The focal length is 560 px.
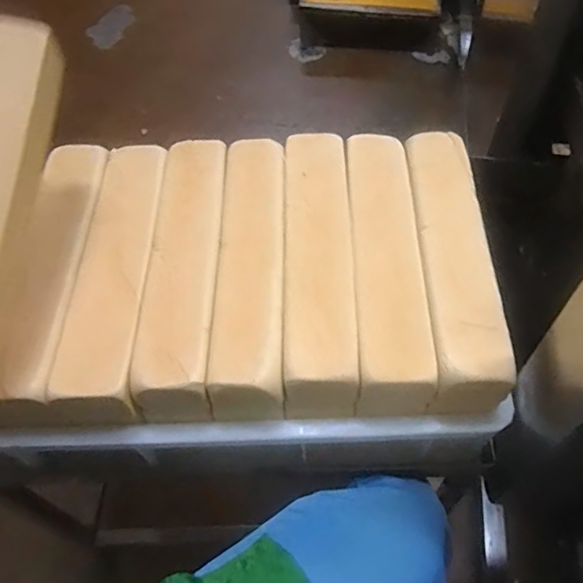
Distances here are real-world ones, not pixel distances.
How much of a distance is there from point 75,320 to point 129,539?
0.595 meters

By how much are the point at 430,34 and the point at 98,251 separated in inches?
65.03

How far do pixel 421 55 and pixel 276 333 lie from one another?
1707 mm

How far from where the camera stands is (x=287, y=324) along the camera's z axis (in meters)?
0.599

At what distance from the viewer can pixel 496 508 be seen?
105.8 cm

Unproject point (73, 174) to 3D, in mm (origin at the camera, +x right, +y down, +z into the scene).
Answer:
(-265, -145, 681)

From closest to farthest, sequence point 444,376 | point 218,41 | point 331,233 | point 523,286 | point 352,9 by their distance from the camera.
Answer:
point 444,376 → point 331,233 → point 523,286 → point 352,9 → point 218,41

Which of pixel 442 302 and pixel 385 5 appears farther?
pixel 385 5

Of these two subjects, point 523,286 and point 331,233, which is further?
point 523,286

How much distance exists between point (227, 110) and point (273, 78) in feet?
0.630

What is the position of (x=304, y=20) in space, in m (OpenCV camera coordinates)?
(0.048, -0.993, 1.967)

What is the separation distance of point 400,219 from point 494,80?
0.695m

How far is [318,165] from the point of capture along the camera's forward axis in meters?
0.695

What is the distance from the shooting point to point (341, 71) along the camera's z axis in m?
2.025

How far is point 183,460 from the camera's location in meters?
0.675

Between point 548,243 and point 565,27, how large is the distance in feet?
1.027

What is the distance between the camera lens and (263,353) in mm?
578

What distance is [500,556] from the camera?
1.042 meters

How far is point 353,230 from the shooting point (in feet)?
2.151

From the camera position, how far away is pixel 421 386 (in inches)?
21.98

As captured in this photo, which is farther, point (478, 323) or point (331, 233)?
point (331, 233)

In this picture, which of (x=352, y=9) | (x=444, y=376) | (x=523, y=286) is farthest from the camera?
(x=352, y=9)

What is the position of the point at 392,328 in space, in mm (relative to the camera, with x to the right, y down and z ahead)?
(107, 37, 584)
